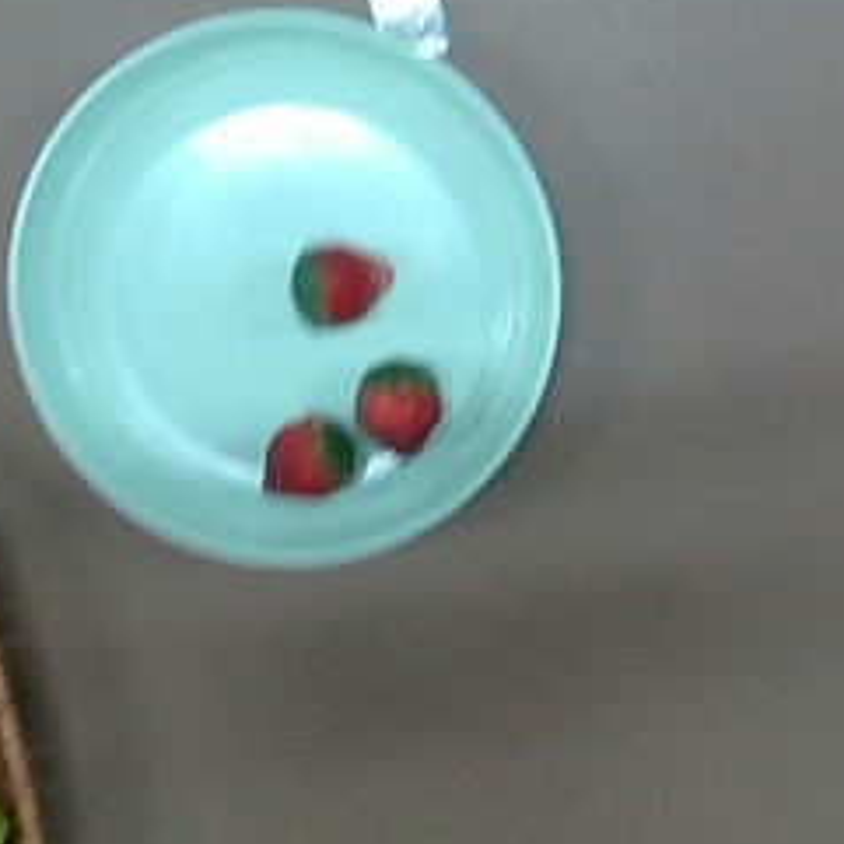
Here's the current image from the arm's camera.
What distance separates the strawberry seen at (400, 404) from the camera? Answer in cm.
49.2 cm or so.
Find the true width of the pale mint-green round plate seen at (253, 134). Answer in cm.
It measures about 19.8 cm.
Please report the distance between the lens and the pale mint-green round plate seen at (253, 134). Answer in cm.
About 49.7 cm from the camera.
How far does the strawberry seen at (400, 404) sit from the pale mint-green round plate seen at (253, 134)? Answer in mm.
Around 113 mm.
